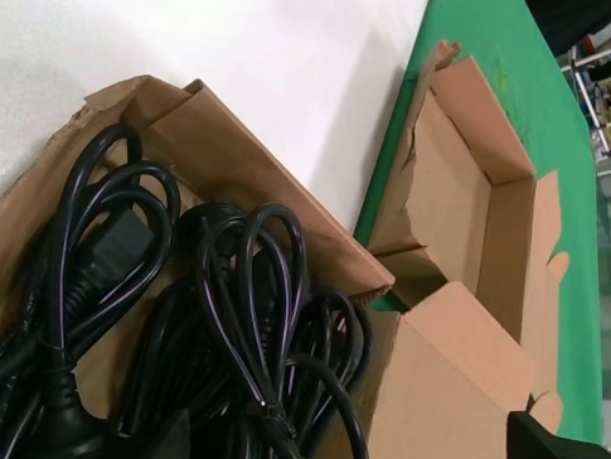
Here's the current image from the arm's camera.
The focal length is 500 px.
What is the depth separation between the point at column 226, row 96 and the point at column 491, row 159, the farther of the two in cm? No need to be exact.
25 centimeters

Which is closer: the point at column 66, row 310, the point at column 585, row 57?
the point at column 66, row 310

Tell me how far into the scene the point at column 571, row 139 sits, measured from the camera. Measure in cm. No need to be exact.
91 centimeters

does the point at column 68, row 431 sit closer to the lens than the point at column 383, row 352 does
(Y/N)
Y

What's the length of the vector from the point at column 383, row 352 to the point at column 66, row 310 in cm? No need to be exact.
19 centimeters

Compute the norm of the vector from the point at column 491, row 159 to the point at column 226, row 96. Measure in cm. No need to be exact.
36 centimeters

